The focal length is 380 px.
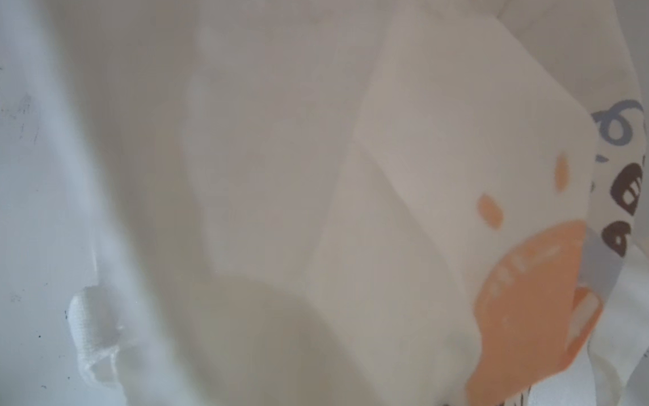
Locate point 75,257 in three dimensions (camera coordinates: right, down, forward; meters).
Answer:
(-0.210, 0.046, 0.400)

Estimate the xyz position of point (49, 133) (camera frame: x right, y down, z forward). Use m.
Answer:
(-0.241, -0.058, 0.425)

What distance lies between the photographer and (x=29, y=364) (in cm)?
42.4

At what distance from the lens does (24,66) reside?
17.58 inches

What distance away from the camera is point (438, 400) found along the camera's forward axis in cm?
10.6

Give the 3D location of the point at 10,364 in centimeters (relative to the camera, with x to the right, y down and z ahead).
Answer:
(-28.3, 14.3, 43.7)

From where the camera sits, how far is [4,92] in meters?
0.458

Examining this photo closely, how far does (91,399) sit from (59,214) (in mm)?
155

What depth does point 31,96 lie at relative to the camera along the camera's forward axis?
439mm

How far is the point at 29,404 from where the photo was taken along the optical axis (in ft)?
1.383

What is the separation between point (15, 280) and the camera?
438mm

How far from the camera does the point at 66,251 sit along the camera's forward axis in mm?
406

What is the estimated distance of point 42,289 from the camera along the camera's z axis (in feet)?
1.376

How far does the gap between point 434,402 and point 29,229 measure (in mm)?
440
